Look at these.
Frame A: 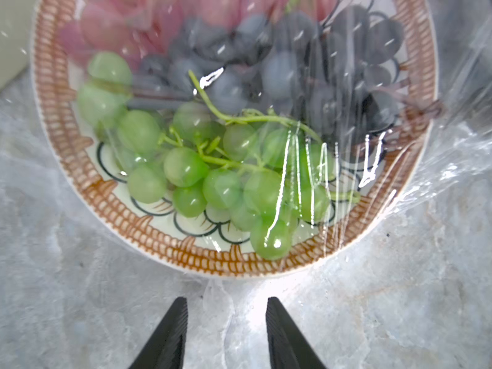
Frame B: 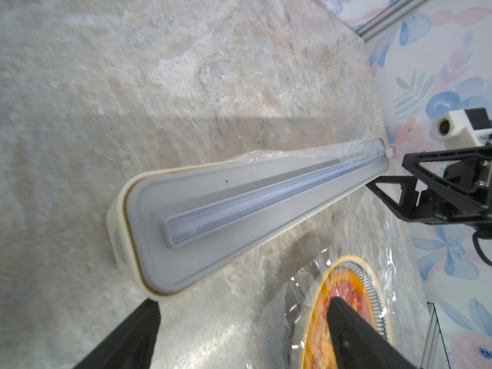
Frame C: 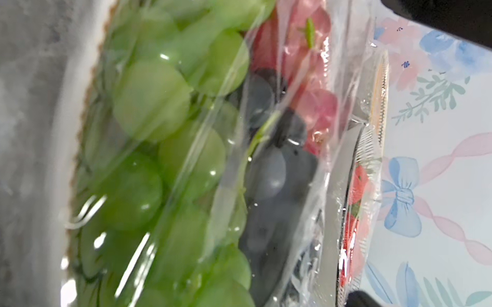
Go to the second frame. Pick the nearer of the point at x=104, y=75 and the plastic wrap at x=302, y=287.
The point at x=104, y=75 is nearer.

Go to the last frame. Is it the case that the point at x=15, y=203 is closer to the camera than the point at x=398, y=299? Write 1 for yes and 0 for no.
1

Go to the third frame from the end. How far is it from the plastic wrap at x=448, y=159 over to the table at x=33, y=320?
About 29 cm.

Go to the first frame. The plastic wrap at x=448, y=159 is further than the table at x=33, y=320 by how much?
About 4 cm.

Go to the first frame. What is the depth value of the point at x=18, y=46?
Its depth is about 12 cm.

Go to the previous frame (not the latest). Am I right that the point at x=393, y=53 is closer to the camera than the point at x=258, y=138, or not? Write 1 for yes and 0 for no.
0

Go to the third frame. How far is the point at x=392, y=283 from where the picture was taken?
79 cm from the camera.

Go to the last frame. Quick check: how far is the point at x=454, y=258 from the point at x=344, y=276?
Looks like 49 cm.

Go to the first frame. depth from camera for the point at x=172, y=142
I'd say 10 cm.

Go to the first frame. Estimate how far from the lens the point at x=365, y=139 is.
The camera is 11 cm from the point at x=365, y=139.

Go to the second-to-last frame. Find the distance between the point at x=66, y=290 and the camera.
It's 11 cm away.

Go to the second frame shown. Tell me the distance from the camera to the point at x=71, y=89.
Roughly 13 cm from the viewpoint.

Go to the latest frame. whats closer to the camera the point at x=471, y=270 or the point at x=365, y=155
The point at x=365, y=155, I think.

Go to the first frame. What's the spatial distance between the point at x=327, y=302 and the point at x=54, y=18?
Around 21 cm, point to point.

